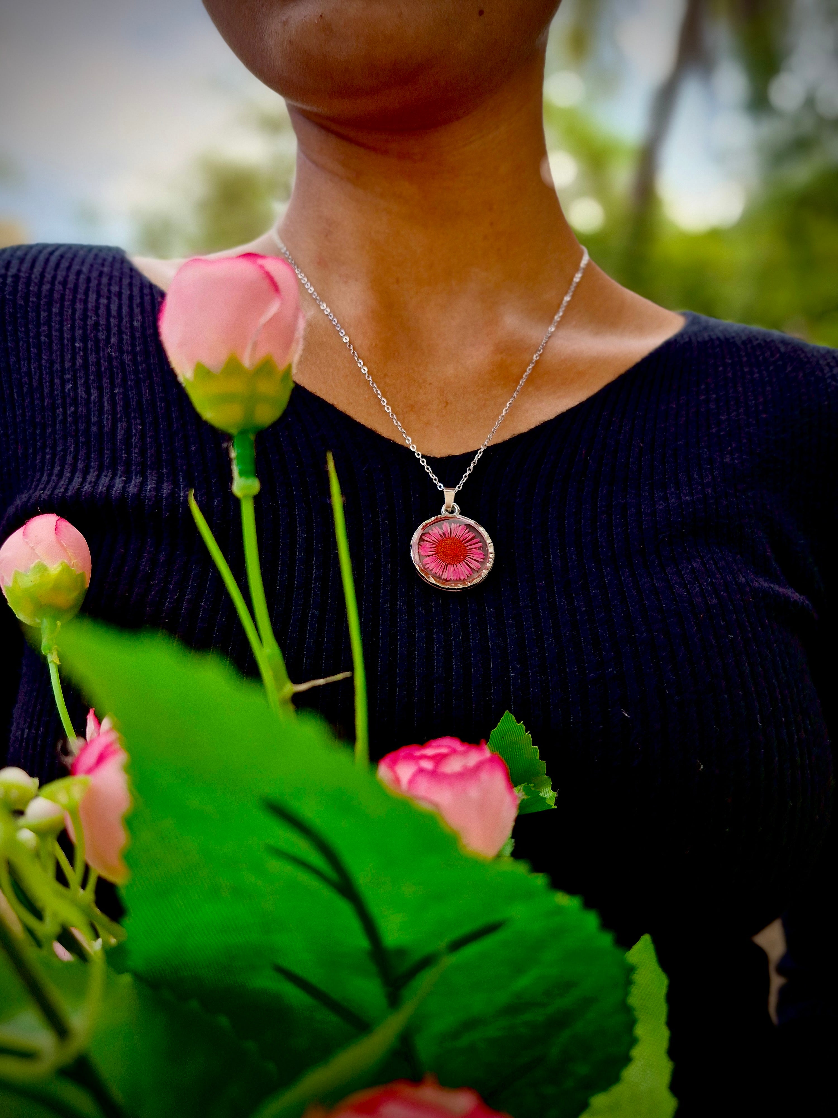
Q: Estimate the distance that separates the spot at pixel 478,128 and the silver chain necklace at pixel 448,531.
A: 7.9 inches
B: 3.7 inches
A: A: 7.9 inches
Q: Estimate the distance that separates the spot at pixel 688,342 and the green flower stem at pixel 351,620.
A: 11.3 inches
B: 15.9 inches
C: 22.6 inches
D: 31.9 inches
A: B: 15.9 inches
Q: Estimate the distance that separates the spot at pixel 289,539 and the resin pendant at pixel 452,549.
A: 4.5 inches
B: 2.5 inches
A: B: 2.5 inches
